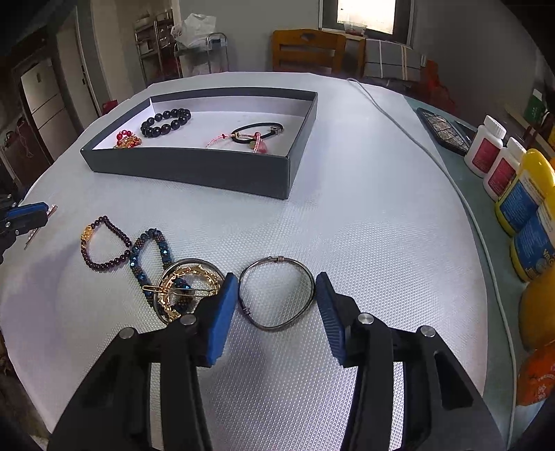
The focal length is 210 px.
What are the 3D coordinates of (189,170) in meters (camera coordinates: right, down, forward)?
(-0.074, -0.050, 0.170)

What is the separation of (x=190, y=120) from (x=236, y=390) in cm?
32.5

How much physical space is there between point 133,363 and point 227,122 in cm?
28.2

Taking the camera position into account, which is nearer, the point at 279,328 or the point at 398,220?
the point at 279,328

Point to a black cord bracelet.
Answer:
(261,124)

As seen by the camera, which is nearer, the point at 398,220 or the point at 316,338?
the point at 316,338

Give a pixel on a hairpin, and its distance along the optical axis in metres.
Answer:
(152, 288), 0.119 metres

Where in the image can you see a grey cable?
[409, 132]

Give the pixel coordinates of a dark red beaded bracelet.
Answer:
[101,246]

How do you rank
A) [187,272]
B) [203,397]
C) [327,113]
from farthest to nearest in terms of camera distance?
[327,113]
[187,272]
[203,397]

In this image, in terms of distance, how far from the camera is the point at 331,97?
32.9 cm

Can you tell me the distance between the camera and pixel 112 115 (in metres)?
0.389

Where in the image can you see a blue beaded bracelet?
[153, 257]

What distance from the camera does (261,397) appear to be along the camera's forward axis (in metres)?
0.087

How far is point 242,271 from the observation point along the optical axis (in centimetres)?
13.3

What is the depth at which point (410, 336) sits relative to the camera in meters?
0.066

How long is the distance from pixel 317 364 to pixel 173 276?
0.101m

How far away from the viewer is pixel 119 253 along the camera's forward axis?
141mm

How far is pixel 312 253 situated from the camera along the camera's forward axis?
14.1 cm

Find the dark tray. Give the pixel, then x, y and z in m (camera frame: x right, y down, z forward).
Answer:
[194,170], at (-0.068, -0.049, 0.168)

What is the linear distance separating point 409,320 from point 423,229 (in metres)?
0.083

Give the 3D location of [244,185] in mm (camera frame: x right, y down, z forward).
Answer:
(-25, -34, 169)

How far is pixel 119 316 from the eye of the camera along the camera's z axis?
11.0 cm
